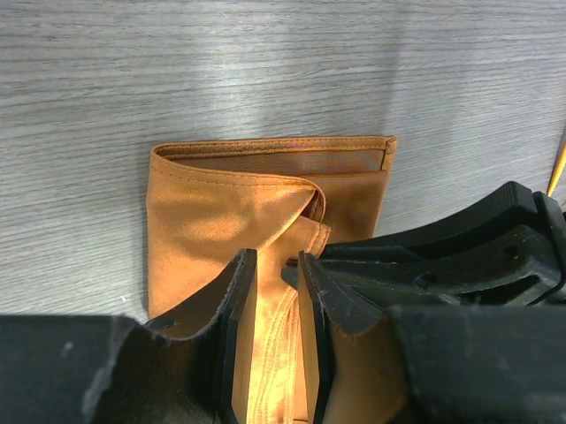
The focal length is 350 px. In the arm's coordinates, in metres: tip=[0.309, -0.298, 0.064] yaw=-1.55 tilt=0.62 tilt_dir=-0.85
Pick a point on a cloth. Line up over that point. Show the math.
Cloth: pixel (279, 198)
Going straight down, the gripper lands at: (256, 234)
Gap right in the picture ≈ 0.013 m
Gap up in the picture ≈ 0.016 m
Picture right, in the arm's axes = (cos(yaw), sin(yaw)) = (cos(-1.55), sin(-1.55)) = (0.021, -1.000)
Picture up, in the arm's axes = (-sin(yaw), cos(yaw)) = (1.000, 0.021)
Move = gap right · picture right + gap up · picture up = 0.013 · (0.021, -1.000) + 0.016 · (1.000, 0.021) = (0.016, -0.013) m
Goal = tip + move = (0.309, -0.298) + (0.016, -0.013) = (0.325, -0.311) m
Length of the move = √(0.016² + (-0.013)²) = 0.021 m
Lined up before the move (within 0.02 m)? 0.021 ≥ 0.02, so no
